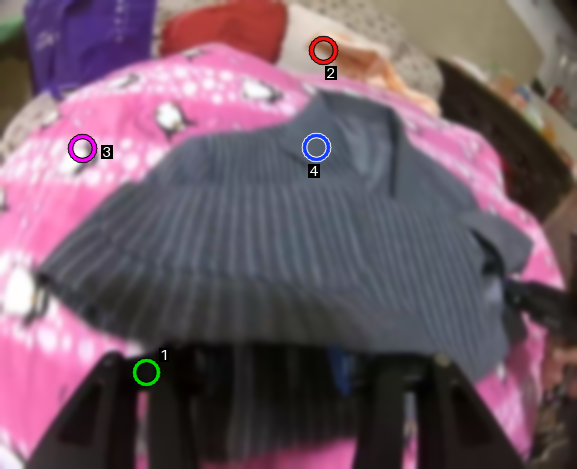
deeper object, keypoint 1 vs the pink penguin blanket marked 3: pink penguin blanket marked 3
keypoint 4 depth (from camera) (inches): 9
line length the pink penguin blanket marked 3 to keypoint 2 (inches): 28
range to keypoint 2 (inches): 23
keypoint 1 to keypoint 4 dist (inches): 9
